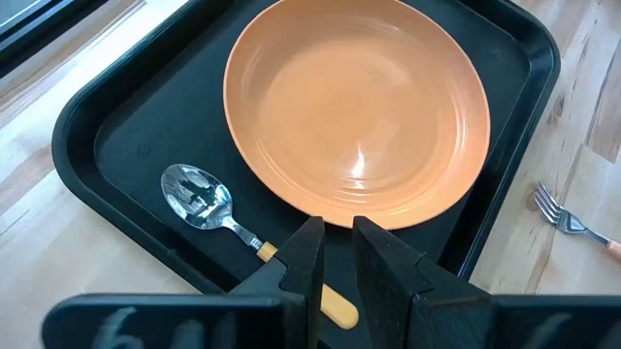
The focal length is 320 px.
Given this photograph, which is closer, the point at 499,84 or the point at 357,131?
the point at 357,131

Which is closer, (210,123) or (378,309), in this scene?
(378,309)

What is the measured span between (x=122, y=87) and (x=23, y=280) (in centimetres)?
17.0

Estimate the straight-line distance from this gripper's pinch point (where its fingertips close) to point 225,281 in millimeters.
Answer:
168

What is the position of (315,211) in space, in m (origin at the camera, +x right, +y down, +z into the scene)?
(0.002, 0.027, 0.251)

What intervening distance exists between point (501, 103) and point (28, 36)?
478 millimetres

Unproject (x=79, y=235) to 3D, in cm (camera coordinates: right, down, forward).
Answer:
(-18.4, 4.5, 24.5)

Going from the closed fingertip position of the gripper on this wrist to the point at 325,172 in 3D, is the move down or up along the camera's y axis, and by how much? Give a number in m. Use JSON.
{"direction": "up", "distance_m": 0.024}

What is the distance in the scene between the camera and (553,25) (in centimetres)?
41.2

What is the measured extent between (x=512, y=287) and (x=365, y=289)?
27.4cm

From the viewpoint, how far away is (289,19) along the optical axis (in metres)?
0.313

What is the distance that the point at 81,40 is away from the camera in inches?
11.74

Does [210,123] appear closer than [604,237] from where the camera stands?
Yes

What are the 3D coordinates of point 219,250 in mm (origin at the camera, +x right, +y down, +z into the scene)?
(-76, 60, 257)

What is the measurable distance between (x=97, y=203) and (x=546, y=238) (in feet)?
1.331

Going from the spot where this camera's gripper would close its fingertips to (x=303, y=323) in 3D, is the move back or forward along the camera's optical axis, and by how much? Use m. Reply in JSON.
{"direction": "back", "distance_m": 0.057}

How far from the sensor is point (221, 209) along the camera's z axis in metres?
0.258

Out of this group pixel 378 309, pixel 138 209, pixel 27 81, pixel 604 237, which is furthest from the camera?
pixel 604 237

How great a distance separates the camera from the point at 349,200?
0.895 feet

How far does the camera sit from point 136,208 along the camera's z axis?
25.3 cm

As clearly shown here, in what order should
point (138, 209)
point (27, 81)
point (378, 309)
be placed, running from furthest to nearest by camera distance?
point (27, 81) → point (138, 209) → point (378, 309)

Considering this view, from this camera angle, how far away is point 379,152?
30.4cm

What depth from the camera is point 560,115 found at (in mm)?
365

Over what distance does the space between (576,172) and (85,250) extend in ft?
1.585

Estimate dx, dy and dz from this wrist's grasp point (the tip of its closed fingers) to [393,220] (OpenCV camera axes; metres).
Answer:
(0.057, 0.017, 0.151)

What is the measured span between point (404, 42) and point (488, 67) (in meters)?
0.111

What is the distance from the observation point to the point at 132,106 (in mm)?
283
